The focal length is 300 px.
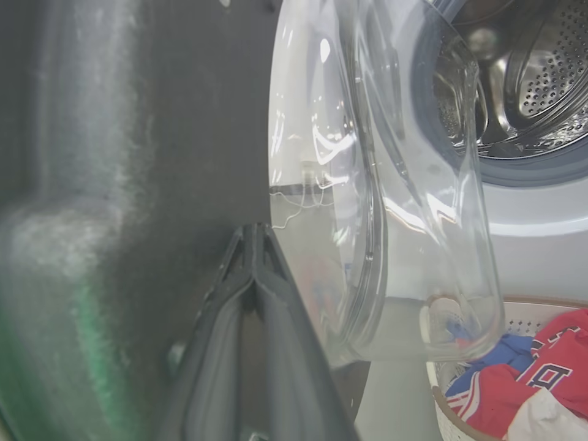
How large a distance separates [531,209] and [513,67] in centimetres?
40.7

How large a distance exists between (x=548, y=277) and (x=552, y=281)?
1.4 cm

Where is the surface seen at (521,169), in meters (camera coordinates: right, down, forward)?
(0.350, -0.079, 0.481)

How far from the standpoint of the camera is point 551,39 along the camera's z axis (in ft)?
2.115

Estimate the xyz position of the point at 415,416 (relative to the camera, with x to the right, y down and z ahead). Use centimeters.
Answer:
(20.9, 34.0, 53.4)

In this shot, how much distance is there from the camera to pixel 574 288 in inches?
21.44

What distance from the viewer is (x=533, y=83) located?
2.303ft

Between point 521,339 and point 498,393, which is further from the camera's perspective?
point 521,339

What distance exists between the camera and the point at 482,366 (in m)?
0.494

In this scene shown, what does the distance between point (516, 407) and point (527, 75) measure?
0.689 metres

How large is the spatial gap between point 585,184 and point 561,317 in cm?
20.8

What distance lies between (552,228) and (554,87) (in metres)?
0.395

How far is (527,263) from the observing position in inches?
21.22

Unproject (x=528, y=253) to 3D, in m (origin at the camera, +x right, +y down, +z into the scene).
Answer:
(0.392, 0.055, 0.527)

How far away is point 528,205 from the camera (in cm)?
50.2

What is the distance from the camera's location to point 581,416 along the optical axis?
1.335 ft

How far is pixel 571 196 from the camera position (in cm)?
47.7

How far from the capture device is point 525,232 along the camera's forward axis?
1.688ft

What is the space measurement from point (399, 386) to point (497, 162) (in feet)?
1.418
